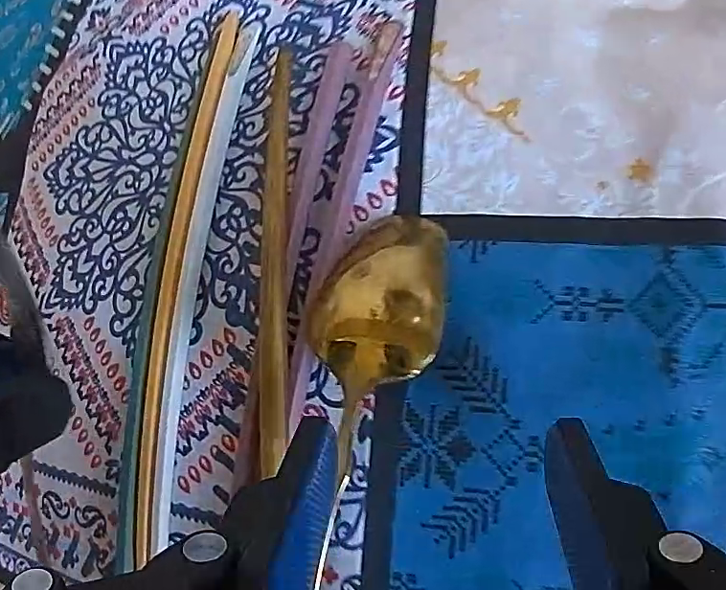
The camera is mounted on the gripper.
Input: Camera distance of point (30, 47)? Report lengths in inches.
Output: Somewhere near 10 inches.
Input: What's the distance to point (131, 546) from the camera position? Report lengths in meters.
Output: 0.16 meters from the camera.
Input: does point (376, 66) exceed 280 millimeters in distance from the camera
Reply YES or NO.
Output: NO
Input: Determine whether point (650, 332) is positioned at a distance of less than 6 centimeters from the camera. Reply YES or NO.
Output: NO
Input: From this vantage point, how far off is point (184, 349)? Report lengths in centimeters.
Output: About 17 centimeters from the camera.
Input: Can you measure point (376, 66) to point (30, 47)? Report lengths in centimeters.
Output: It's about 20 centimeters.
